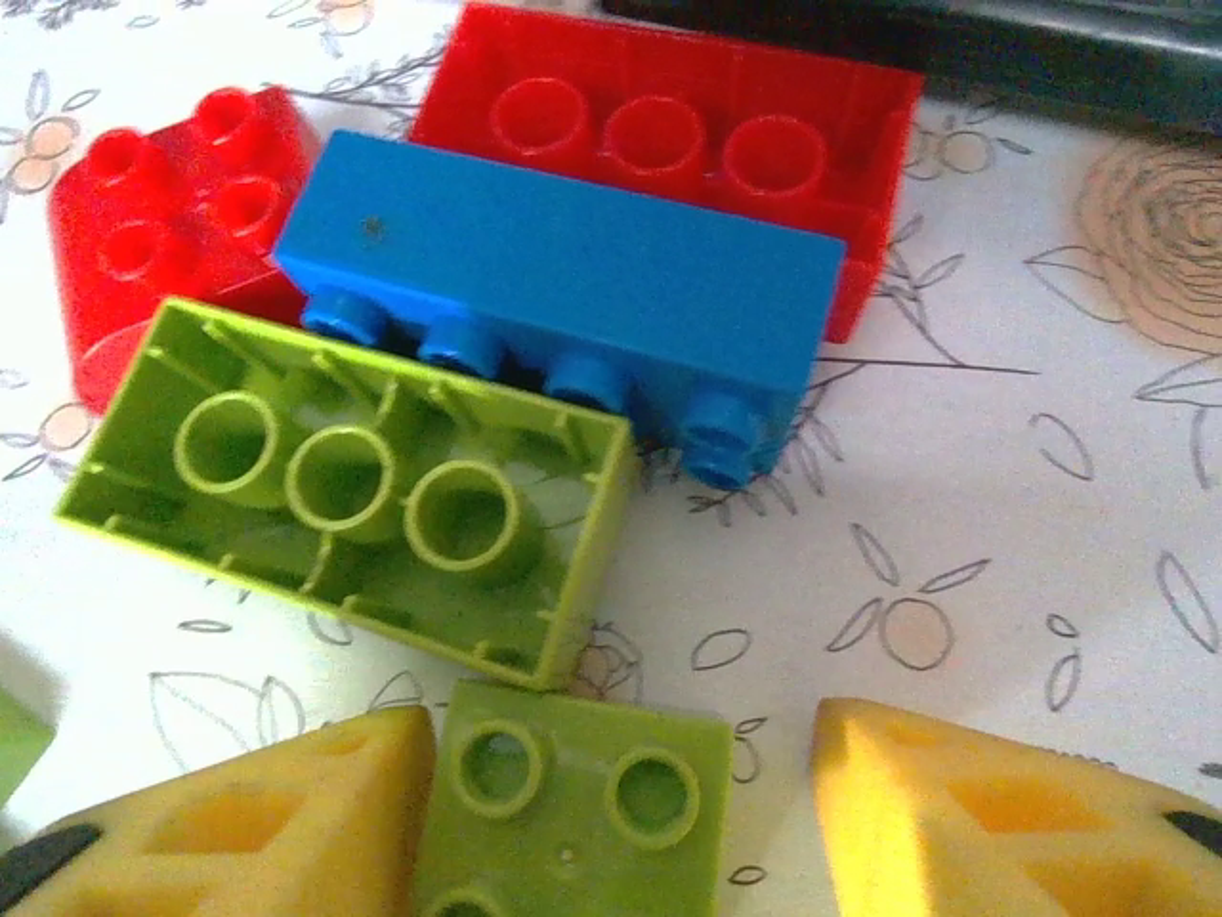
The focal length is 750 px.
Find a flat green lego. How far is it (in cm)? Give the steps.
Pixel: (573, 793)
Opposite edges: (430, 796), (722, 836)
Size in the image = sqrt((722 - 430)^2 + (836 - 796)^2) = 295 px
Physical size ≈ 3.0 cm
Depth = focal length * physical size / size in the image = 750 * 3.0 / 295 = 7.6 cm
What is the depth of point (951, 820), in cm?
6.2
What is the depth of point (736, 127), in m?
0.104
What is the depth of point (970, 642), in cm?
9.7
